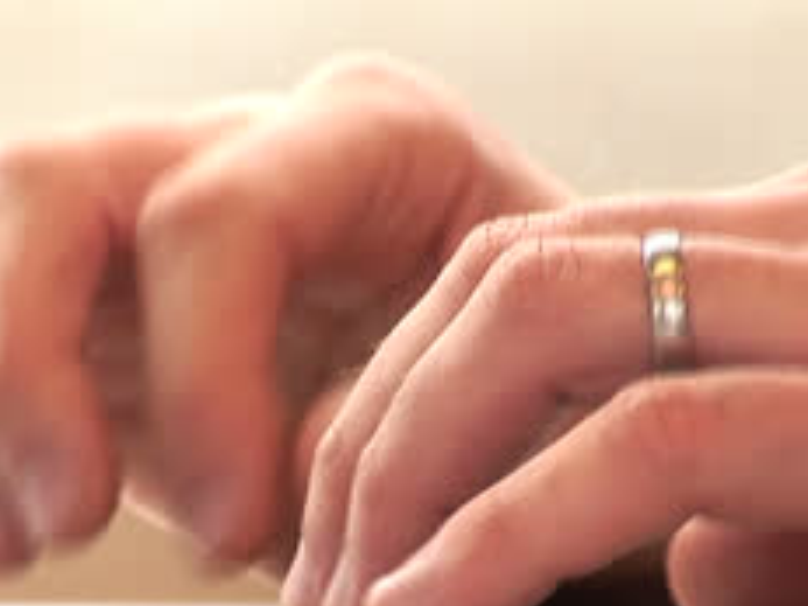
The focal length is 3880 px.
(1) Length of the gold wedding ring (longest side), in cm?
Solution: 2.1 centimeters
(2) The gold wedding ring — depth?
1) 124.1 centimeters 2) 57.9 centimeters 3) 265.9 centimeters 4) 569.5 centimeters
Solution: 2
